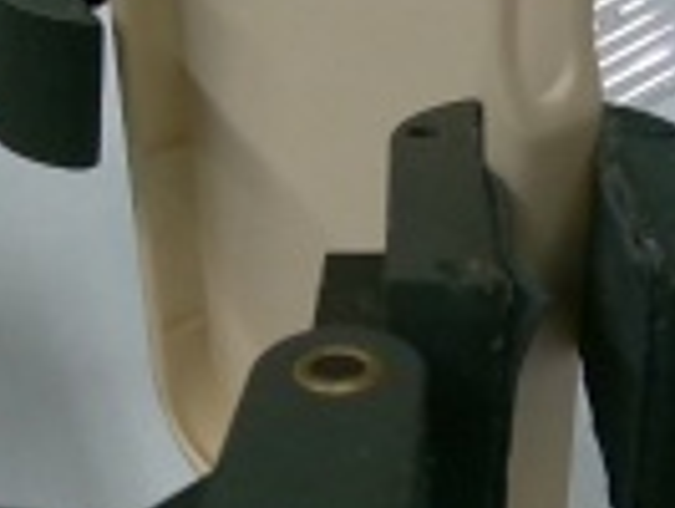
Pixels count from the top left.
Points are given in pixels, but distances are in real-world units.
I want to know how far the spot at pixel (484, 302) is from the spot at pixel (109, 363).
Answer: It's about 283 mm.
camera distance: the spot at pixel (586, 78) less than the spot at pixel (32, 210)? Answer yes or no.
Answer: Yes.
Where along the depth axis is the spot at pixel (484, 302), counting from the camera?
Answer: 70 mm.
Can you tell how far the spot at pixel (109, 363) is from the camera?
Answer: It's roughly 341 mm from the lens.
Which one is more in the foreground, the spot at pixel (611, 48) or the spot at pixel (540, 149)?
Answer: The spot at pixel (540, 149) sits closer.
